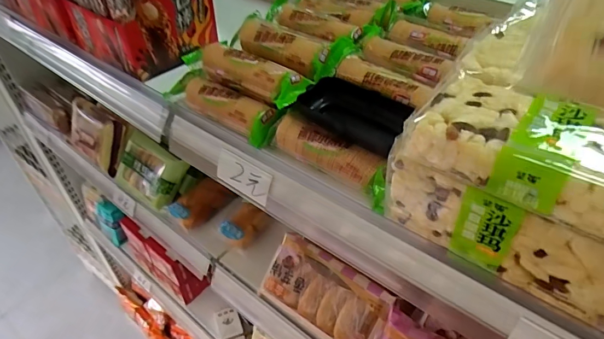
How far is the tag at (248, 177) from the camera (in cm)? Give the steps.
Opposite edges: (217, 162), (269, 192)
True size ≈ 5.9 cm
Size in pixels = √((269 − 217)² + (192 − 162)²) = 60 px
Focal length ≈ 410 px
Distance = focal length × true size / size in pixels = 410 × 5.9 / 60 = 40.3 cm
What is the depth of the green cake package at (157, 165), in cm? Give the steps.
Opposite edges: (122, 154), (178, 190)
True size ≈ 12.2 cm
Size in pixels = √((178 − 122)² + (190 − 154)²) = 67 px
Distance = focal length × true size / size in pixels = 410 × 12.2 / 67 = 74.7 cm
